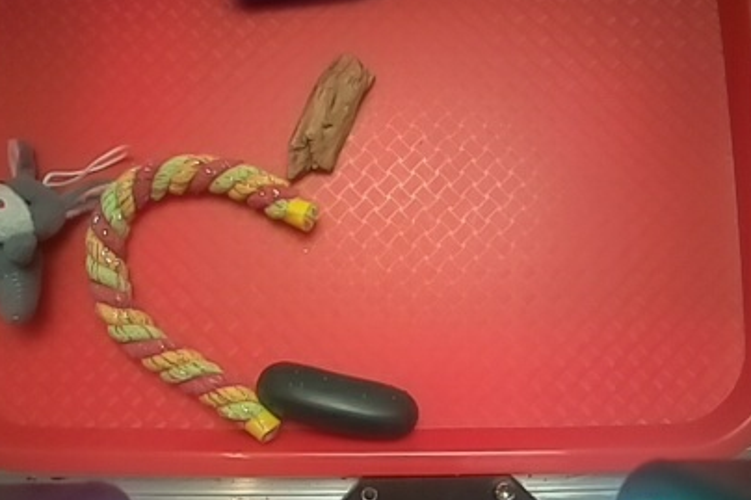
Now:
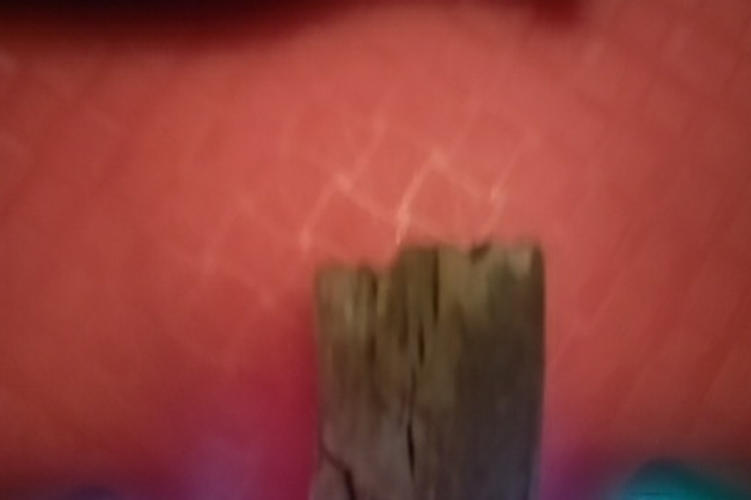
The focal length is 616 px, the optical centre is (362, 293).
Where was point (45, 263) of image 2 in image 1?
[285, 40]
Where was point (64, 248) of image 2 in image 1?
[291, 38]
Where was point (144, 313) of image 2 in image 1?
[306, 56]
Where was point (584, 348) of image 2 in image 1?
[410, 86]
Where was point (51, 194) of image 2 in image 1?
[290, 25]
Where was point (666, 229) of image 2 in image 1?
[437, 63]
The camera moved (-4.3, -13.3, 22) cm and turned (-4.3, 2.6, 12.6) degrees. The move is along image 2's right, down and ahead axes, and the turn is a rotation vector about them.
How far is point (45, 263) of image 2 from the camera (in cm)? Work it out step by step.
Same point in image 1: (285, 40)
Lens distortion: small
Without the rotation = (285, 40) rotated by (4.3, -2.6, -12.6) degrees = (193, 9)
Parallax in y = 9 - 263 = -254 px
Pixels from centre = 9 - 293 = -284 px
Depth = (focal length · move down - pixels from centre · move ahead) / parallax = (616 · (-13.3) - (-284) · 22) / (-254) = (-8192.8 - (-6248)) / (-254) = -1944.8 / (-254) = 7.7 cm
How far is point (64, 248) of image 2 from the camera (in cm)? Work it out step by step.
Same point in image 1: (291, 38)
Lens distortion: small
Without the rotation = (291, 38) rotated by (4.3, -2.6, -12.6) degrees = (198, 6)
Parallax in y = 6 - 248 = -242 px
Pixels from centre = 6 - 293 = -287 px
Depth = (focal length · move down - pixels from centre · move ahead) / parallax = (616 · (-13.3) - (-287) · 22) / (-242) = (-8192.8 - (-6314)) / (-242) = -1878.8 / (-242) = 7.8 cm
